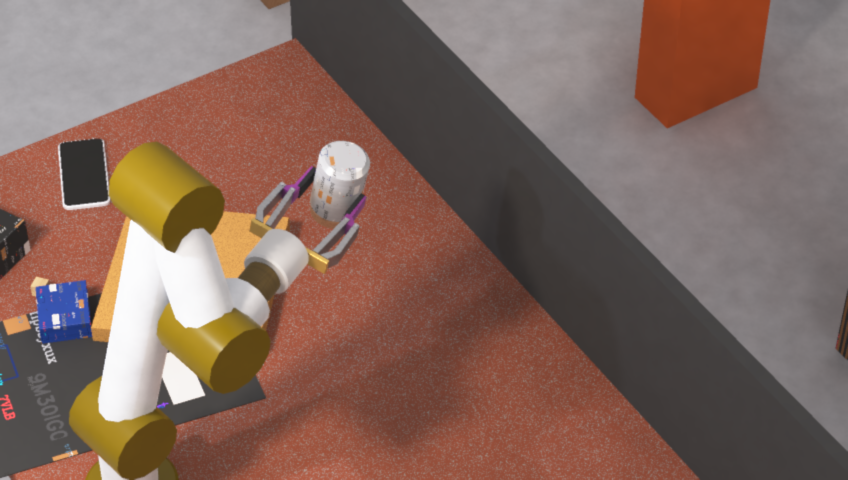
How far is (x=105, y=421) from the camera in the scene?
8.917 ft

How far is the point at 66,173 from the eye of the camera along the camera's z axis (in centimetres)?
328.5

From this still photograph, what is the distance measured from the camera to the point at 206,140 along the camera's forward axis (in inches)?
131.86

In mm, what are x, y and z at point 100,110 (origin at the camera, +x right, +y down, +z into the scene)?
(-702, -281, 4750)

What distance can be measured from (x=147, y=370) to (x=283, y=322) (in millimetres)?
439

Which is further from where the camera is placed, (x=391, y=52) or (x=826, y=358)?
(x=826, y=358)

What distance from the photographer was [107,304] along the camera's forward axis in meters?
3.068

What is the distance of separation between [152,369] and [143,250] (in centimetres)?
17.8

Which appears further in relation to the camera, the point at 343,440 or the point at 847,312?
the point at 847,312

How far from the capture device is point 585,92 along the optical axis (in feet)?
15.738

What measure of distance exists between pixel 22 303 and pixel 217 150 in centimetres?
40.8

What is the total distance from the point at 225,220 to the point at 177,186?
667 mm

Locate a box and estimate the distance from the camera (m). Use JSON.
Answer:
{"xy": [63, 311], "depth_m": 3.054}

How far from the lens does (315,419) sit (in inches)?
116.64

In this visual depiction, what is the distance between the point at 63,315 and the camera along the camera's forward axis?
10.003 feet

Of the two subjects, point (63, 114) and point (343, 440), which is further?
point (63, 114)

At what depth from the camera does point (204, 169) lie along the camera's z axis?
130.09 inches

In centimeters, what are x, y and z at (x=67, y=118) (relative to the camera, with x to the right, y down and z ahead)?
(-77.0, -26.3, 473.2)
